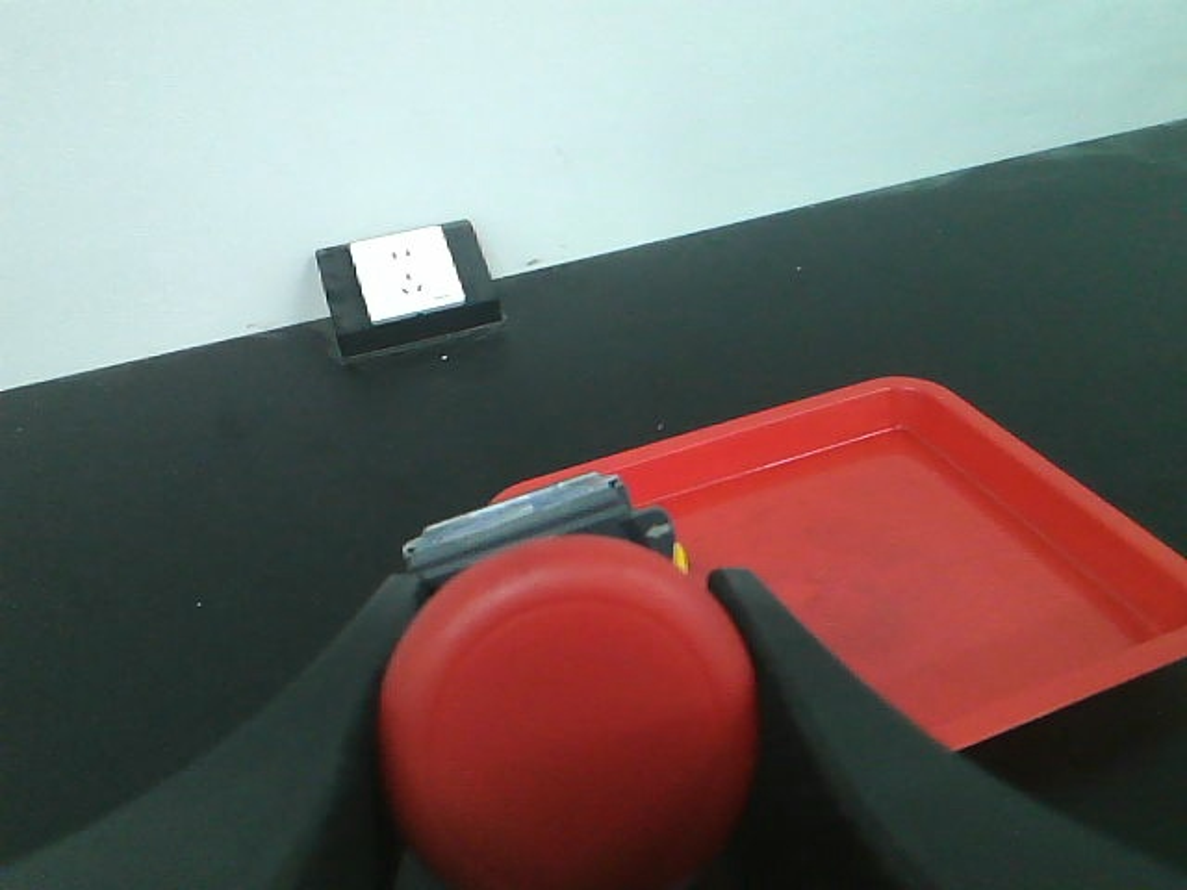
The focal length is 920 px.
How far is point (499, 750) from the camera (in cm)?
8.9
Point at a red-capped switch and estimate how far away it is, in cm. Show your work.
Pixel: (570, 714)
Opposite edges: (381, 712), (755, 712)
Apparent size = 755 - 381 = 374 px
Actual size: about 3.8 cm
Distance from the camera = focal length * actual size / apparent size = 920 * 3.8 / 374 = 9.3 cm
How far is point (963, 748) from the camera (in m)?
0.402
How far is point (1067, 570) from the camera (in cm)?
52.0
